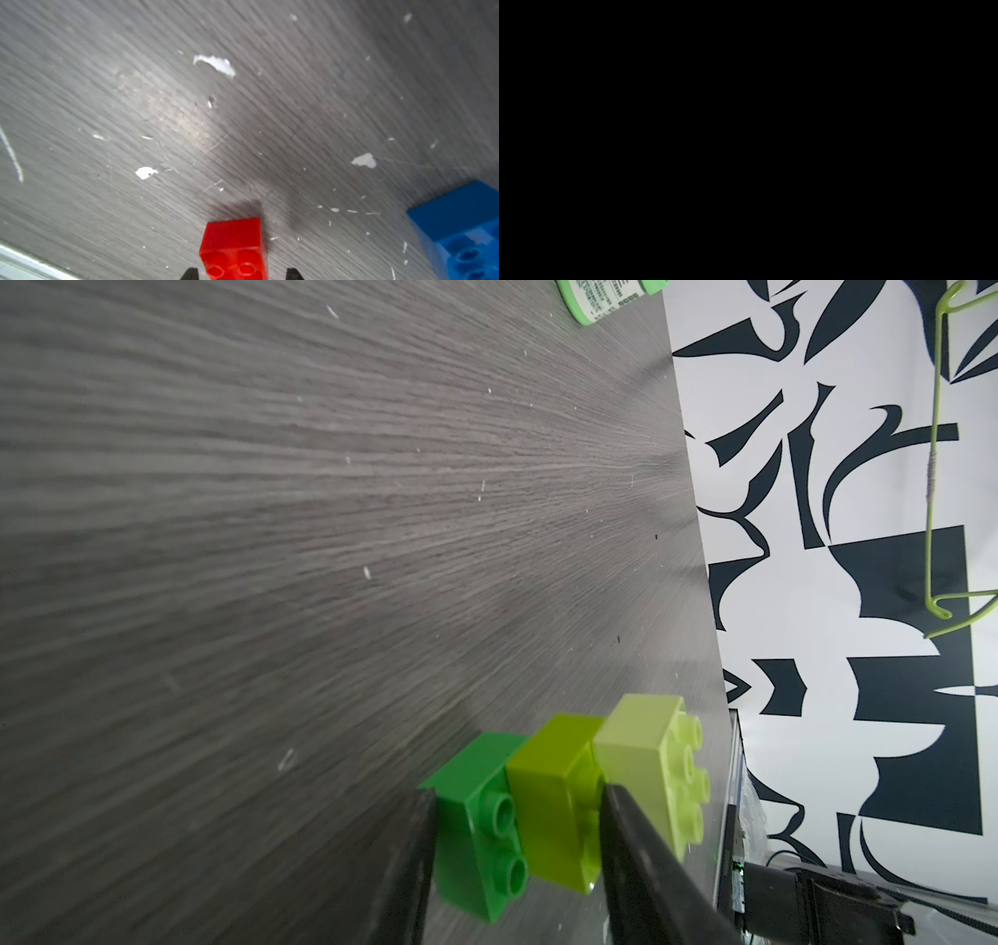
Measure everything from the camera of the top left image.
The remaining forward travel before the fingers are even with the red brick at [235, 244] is 0.007 m.
